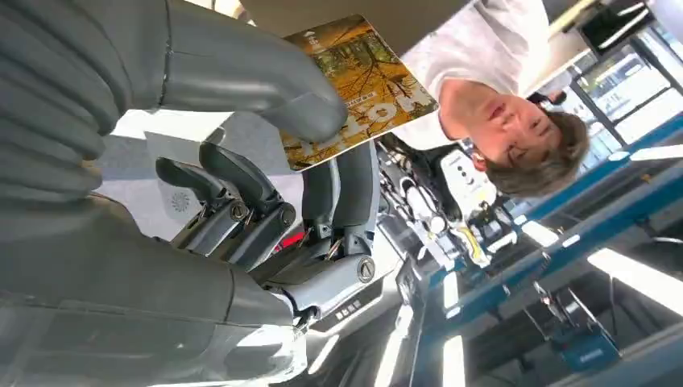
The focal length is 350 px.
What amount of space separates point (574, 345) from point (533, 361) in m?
1.255

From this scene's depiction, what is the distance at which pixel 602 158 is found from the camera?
411.3cm

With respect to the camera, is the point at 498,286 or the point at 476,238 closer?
the point at 476,238

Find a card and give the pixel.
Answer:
[366, 85]

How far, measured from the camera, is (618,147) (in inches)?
159.96

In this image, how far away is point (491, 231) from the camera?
202.1 cm

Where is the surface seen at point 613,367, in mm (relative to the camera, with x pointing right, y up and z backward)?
(1496, -943, -1903)

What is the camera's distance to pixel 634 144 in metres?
4.008

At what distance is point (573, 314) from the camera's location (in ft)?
6.118

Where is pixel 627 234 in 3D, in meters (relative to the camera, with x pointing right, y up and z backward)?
(2.774, -0.369, -3.348)

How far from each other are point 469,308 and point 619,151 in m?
2.559

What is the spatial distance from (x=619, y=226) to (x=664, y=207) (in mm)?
393

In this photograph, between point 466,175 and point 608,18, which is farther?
point 608,18

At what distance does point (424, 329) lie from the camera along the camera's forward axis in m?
4.190

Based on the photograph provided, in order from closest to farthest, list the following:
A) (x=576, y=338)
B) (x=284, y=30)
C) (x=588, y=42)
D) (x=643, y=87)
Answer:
(x=284, y=30), (x=576, y=338), (x=588, y=42), (x=643, y=87)

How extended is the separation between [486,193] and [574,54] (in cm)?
149.1

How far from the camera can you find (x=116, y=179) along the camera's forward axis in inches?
77.62

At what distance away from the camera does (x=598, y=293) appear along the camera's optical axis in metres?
2.974
